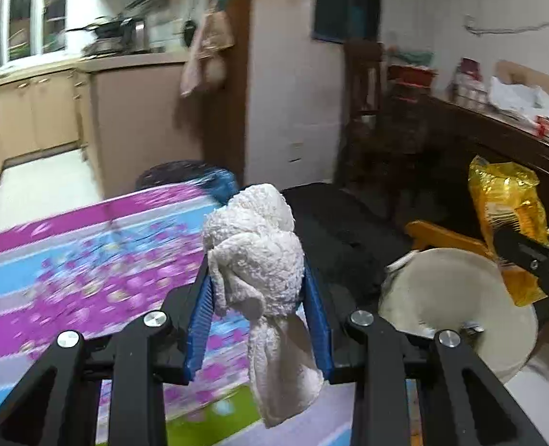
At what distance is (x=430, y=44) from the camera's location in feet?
4.989

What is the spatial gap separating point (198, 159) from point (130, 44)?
2.432 ft

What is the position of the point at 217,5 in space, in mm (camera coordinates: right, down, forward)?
(-226, -885, 945)

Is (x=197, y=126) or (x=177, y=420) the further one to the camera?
(x=197, y=126)

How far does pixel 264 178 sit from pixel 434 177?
1.042 m

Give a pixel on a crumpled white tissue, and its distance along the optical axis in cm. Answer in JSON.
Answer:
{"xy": [257, 260], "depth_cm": 10.4}

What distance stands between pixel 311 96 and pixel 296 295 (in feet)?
4.655

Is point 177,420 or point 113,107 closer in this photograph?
point 177,420

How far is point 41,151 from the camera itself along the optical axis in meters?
1.980

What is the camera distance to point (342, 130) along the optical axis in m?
1.623

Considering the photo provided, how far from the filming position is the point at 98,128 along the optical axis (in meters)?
1.029

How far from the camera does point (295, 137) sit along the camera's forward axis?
1.416m

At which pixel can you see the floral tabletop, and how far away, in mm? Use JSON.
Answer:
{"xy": [64, 284], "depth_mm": 337}

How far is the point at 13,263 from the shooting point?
341mm

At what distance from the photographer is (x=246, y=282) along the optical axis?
0.350 ft

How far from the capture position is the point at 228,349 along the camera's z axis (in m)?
0.304

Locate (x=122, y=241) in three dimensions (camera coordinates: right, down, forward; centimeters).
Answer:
(-24.7, 3.5, 43.6)

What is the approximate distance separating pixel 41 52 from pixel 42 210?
191.3cm

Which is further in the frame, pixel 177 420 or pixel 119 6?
pixel 119 6
